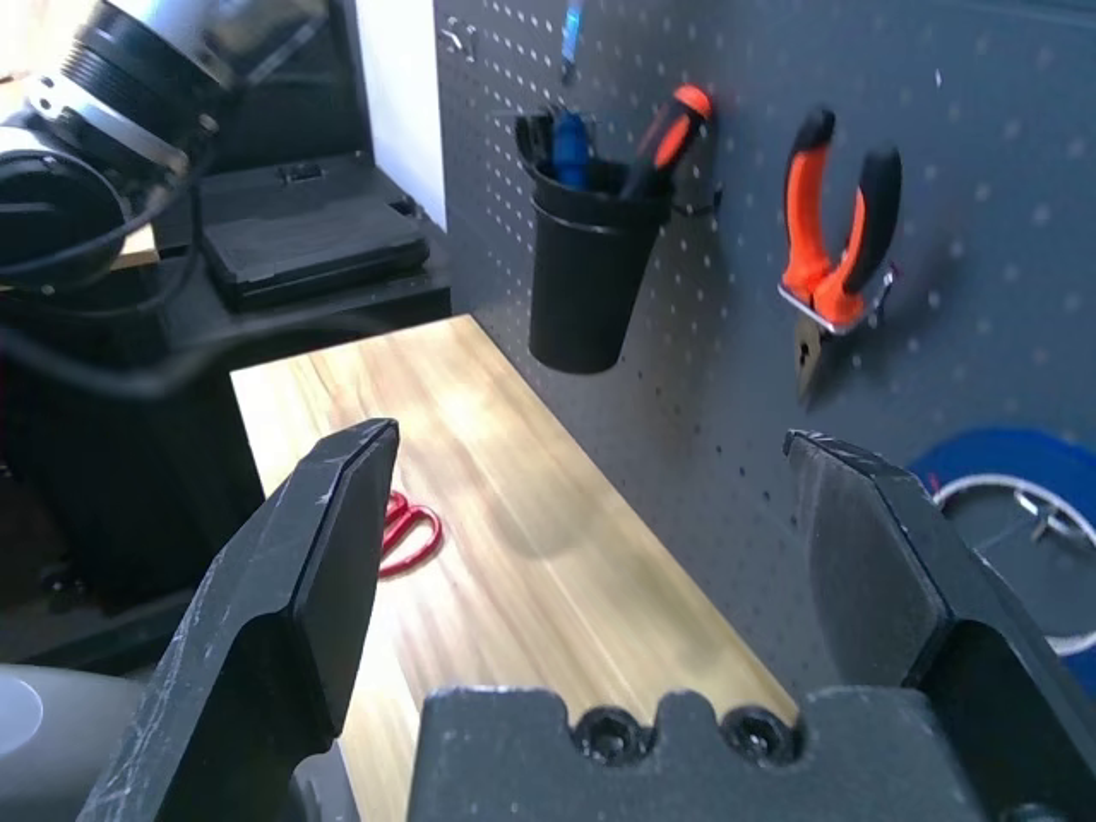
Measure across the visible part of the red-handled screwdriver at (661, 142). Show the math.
Physical size ≈ 2.5 cm
Edges: (646, 132), (681, 157)
Size in the image = √((681 - 646)² + (157 - 132)²) = 43 px
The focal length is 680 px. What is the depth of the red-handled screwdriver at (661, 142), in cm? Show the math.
Distance = focal length × physical size / size in the image = 680 × 2.5 / 43 = 39.5 cm
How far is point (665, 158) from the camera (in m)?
0.381
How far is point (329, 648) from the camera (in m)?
0.088
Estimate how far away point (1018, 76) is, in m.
0.245
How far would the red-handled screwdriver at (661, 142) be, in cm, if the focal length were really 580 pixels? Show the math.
Distance = focal length × physical size / size in the image = 580 × 2.5 / 43 = 33.7 cm
